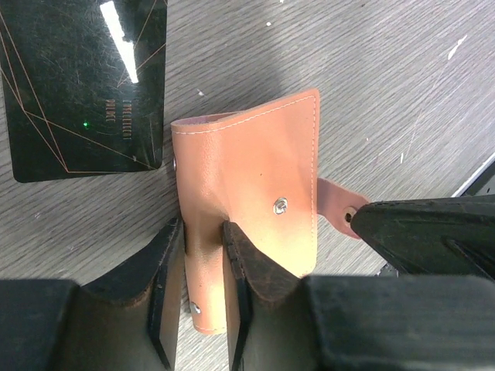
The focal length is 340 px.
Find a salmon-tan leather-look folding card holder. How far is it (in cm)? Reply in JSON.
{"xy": [251, 185], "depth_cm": 14.6}
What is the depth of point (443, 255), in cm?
12.0
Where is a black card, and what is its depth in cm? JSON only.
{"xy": [83, 46], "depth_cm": 10.9}
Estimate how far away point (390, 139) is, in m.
0.232
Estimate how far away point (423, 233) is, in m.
0.123
